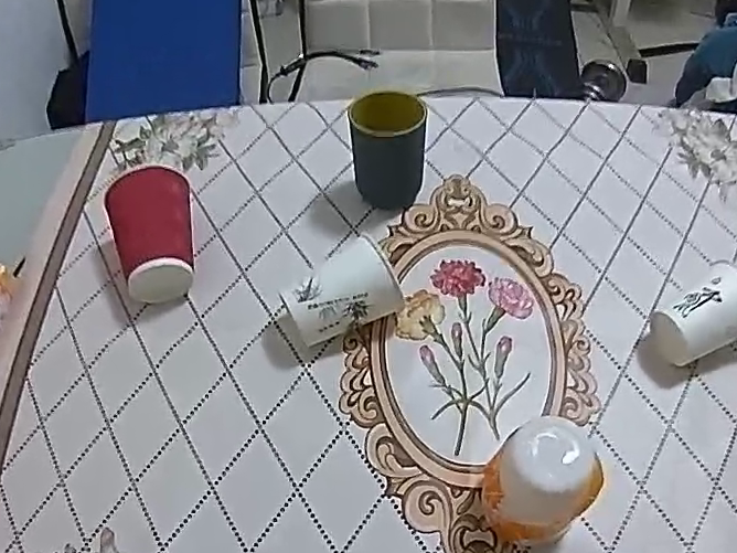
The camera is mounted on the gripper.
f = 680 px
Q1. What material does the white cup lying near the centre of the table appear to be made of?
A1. Paper

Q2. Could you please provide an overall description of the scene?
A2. Several cups are spread across a table with a decorative covering, some standing and others lying on their sides. Behind the table are a blue panel, a pale padded surface and some dark items.

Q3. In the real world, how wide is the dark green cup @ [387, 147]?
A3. 6.6 centimeters

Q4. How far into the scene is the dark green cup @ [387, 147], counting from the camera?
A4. 58.7 centimeters

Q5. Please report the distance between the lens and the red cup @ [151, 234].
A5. 57.1 centimeters

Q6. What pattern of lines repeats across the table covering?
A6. A diamond lattice of dotted lines

